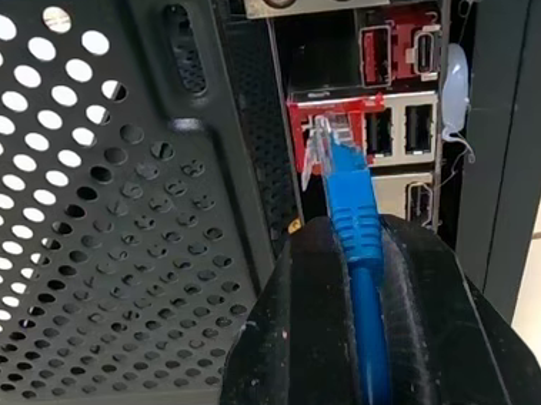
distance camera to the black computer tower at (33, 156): 0.121 metres.
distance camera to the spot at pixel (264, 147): 0.130 metres.
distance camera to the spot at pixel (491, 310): 0.068 metres.
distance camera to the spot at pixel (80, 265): 0.147 metres.
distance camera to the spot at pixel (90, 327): 0.165 metres.
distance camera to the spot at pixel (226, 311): 0.159 metres.
